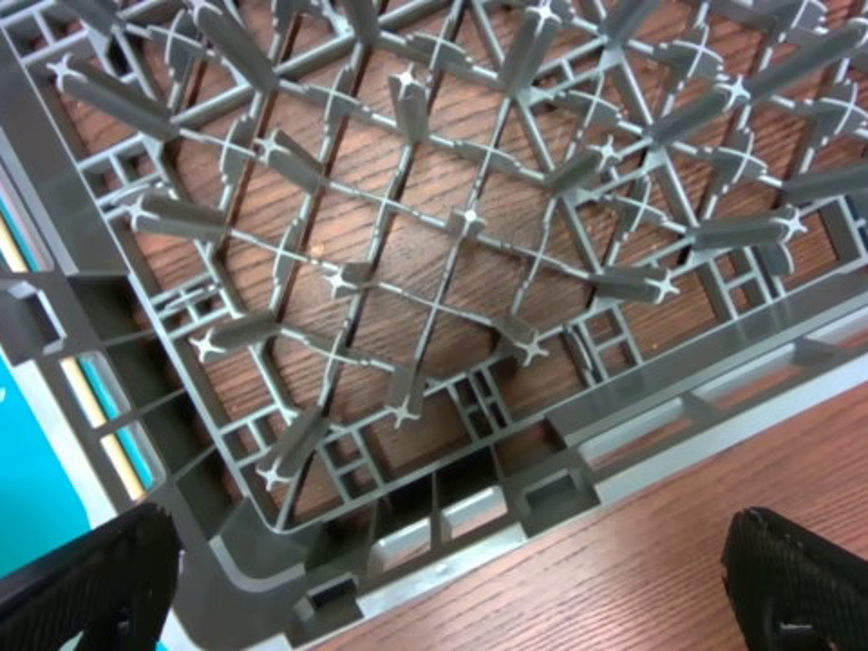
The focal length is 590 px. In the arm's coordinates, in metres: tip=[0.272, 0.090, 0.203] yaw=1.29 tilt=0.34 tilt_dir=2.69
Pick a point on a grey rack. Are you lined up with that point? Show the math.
Grey rack: at (288, 577)
Going straight down, the gripper lands at: (428, 353)
Offset right in the picture ~ -0.059 m
Offset up in the picture ~ -0.088 m
Picture right, in the arm's axes = (cos(yaw), sin(yaw)) = (cos(1.29), sin(1.29)) = (0.277, 0.961)
Picture up, in the arm's axes = (-sin(yaw), cos(yaw)) = (-0.961, 0.277)
Move = offset right * picture right + offset up * picture up = -0.059 * (0.277, 0.961) + (-0.088) * (-0.961, 0.277) = (0.068, -0.081) m
New position = tip + move = (0.272, 0.090) + (0.068, -0.081) = (0.340, 0.009) m
Length of the move = sqrt(0.068**2 + (-0.081)**2) = 0.106 m
Lined up (within 0.02 m)? 0.106 >= 0.02, so no
